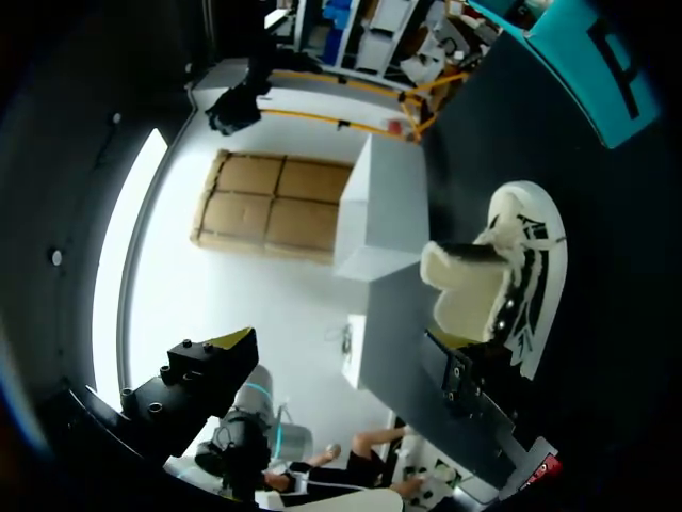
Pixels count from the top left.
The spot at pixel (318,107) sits 187.1 centimeters from the camera.
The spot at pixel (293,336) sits 146.9 centimeters from the camera.
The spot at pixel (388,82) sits 180.3 centimeters from the camera.
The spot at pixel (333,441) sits 132.9 centimeters from the camera.
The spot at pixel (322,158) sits 170.8 centimeters from the camera.
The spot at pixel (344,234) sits 80.4 centimeters from the camera.
